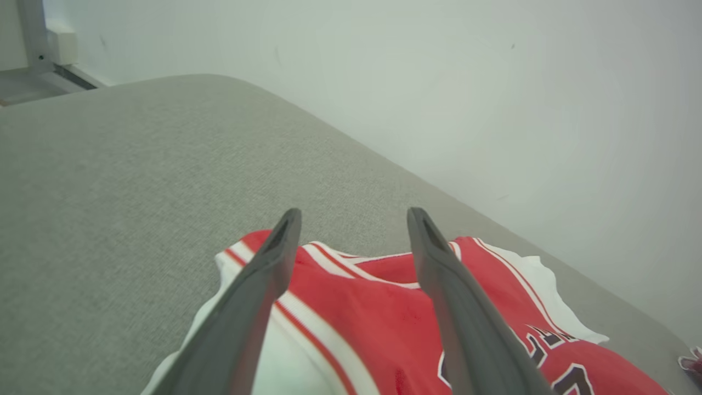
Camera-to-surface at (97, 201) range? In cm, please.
17.7
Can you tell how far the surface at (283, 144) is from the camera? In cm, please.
31.9
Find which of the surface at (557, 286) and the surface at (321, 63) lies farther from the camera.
surface at (321, 63)
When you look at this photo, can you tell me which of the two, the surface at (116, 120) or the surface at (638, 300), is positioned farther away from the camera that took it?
surface at (638, 300)
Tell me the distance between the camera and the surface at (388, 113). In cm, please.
55.4
